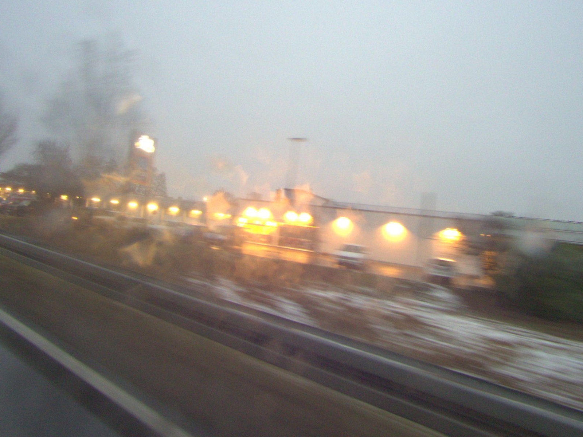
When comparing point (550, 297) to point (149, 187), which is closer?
point (550, 297)

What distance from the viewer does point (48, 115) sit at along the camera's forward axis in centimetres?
1047

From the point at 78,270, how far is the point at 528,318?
1849 centimetres

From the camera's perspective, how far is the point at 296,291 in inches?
598

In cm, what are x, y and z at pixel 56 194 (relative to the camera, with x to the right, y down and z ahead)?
(-763, -74, 1209)

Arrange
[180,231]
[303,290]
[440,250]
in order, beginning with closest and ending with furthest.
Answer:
[303,290] < [180,231] < [440,250]

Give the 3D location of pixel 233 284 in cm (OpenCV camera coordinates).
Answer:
(-251, 279, 1579)

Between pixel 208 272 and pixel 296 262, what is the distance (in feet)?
24.2

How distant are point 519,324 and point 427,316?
4.28m

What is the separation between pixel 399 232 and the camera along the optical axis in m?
32.7

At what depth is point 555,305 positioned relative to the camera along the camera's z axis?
15.8 metres

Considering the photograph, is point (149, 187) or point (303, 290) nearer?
point (303, 290)

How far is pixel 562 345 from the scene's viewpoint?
38.3ft

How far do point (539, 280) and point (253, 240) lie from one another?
1122 inches

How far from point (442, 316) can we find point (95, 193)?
44.4 feet

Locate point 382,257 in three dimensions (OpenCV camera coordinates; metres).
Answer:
(8.49, 3.52, 33.22)

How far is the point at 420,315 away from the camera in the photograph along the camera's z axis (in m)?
14.2

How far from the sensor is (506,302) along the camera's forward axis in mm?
18604

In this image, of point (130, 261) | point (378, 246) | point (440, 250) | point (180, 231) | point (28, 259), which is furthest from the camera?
point (378, 246)

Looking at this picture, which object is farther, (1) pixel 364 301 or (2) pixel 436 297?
(2) pixel 436 297

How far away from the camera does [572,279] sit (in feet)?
56.9

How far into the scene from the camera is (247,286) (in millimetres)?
15914

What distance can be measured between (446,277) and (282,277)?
10308 millimetres
